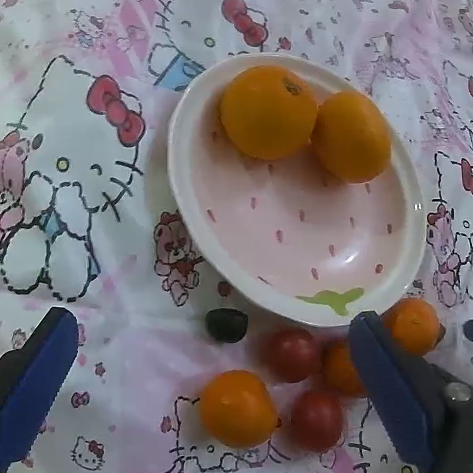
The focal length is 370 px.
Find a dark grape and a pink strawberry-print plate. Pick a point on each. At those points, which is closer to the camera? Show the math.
Dark grape: at (227, 325), depth ≈ 19.5 cm
Pink strawberry-print plate: at (384, 261), depth ≈ 24.2 cm
Compare the depths: 19.5 < 24.2
Closer: dark grape
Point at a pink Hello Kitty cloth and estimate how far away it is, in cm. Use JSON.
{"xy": [65, 163], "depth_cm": 18.7}
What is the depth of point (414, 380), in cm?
7.2
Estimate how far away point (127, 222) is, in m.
0.199
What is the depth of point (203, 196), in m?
0.219
